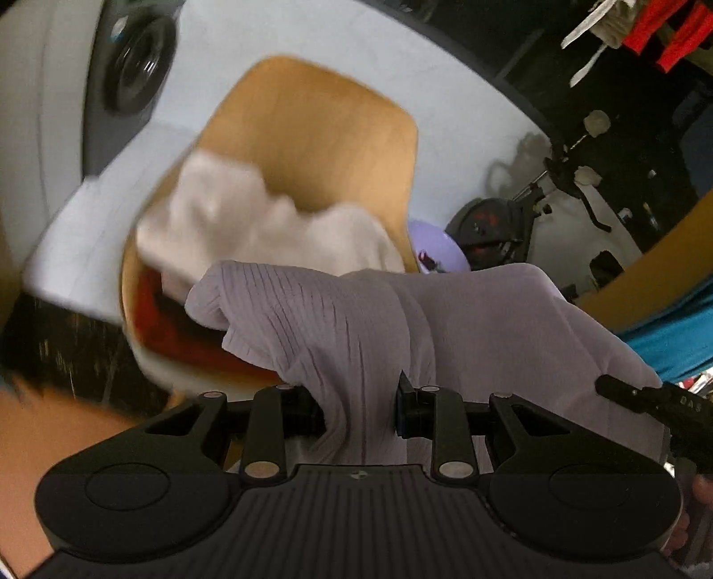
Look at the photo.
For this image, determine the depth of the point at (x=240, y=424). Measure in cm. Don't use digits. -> nine centimetres
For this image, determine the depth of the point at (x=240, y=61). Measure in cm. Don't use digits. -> one hundred seventeen centimetres
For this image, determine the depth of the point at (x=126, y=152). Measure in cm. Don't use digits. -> one hundred ten centimetres
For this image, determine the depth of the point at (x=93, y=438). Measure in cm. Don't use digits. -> fifty-eight centimetres
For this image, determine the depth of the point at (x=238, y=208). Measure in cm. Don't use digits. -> forty-six centimetres
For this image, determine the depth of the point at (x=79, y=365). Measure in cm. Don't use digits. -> sixty-four centimetres
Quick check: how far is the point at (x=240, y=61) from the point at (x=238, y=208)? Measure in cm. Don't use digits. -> one hundred twenty-three centimetres
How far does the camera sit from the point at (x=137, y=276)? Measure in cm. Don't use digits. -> thirty-five centimetres
